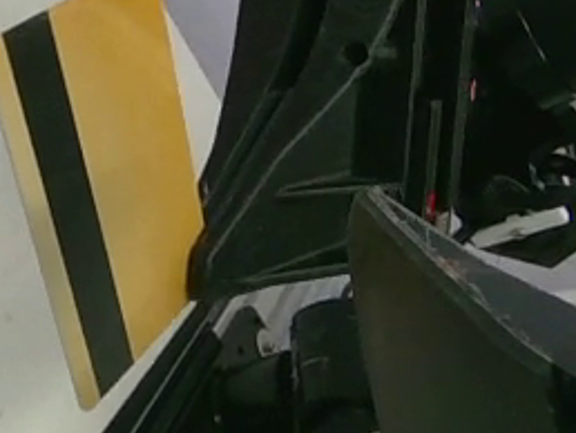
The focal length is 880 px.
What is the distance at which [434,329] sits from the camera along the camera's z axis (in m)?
0.104

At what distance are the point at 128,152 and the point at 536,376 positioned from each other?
0.119 metres

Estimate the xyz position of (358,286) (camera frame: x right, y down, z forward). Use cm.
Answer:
(1.1, 1.1, 14.5)

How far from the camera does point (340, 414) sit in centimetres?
56.7

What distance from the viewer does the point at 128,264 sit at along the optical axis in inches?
7.44

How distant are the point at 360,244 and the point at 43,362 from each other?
1.371ft

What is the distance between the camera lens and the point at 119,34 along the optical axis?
0.562ft

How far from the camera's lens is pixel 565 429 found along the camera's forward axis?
0.072 metres

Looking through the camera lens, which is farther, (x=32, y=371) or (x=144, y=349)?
(x=32, y=371)

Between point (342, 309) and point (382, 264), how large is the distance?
1.520 ft

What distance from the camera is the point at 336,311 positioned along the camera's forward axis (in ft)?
1.929

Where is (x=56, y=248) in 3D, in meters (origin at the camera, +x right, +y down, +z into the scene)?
(-0.045, 0.006, 0.169)

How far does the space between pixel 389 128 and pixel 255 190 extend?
56 millimetres

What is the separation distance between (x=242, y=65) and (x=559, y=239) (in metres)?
0.183

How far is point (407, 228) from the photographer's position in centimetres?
12.5

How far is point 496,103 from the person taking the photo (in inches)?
13.44

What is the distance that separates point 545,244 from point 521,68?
90mm

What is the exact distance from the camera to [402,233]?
0.123 meters

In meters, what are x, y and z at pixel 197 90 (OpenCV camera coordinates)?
(-0.083, -0.116, 0.799)
